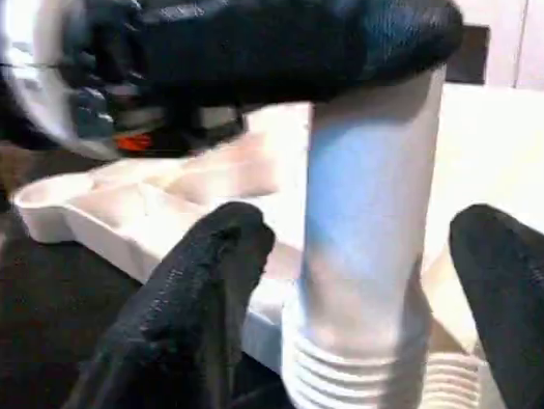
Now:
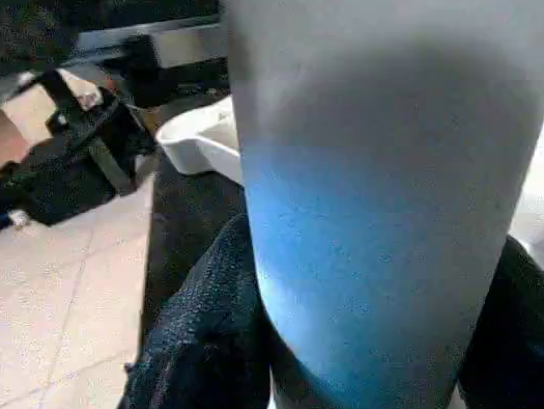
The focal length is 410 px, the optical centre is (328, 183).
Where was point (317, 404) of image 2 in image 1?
out of view
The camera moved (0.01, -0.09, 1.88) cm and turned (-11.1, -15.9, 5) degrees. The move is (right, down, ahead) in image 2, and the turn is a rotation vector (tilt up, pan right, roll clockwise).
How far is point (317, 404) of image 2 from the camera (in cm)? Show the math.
Match in image 1: out of view, so can't triangulate
Depth by eye ≈ 7.5 cm
